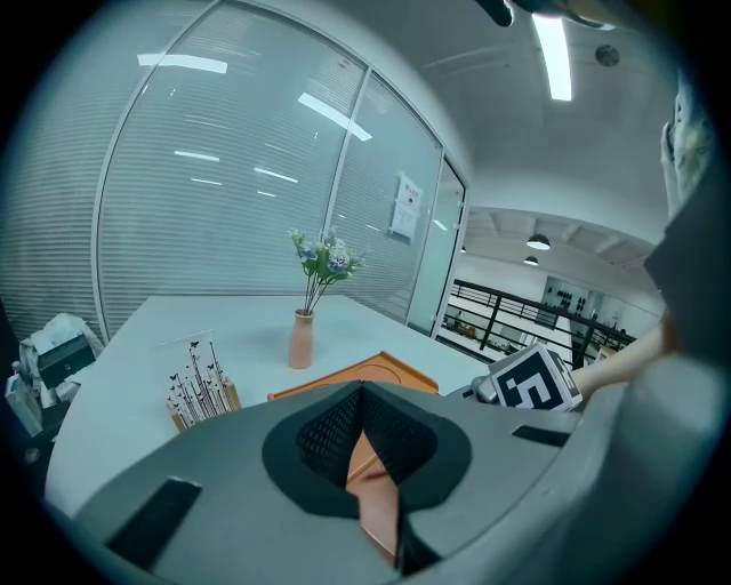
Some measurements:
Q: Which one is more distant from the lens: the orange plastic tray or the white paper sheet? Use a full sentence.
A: Looking at the orange plastic tray and the white paper sheet, the one further back is the white paper sheet.
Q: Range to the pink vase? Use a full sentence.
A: The estimated depth of the pink vase from the camera is 35.8 centimeters.
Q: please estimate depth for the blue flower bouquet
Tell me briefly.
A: The blue flower bouquet sits 32.3 centimeters from the camera.
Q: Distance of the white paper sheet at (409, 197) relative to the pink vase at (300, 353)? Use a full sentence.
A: Taking depth into account, the pink vase at (300, 353) and the white paper sheet at (409, 197) are 146.5 centimeters apart.
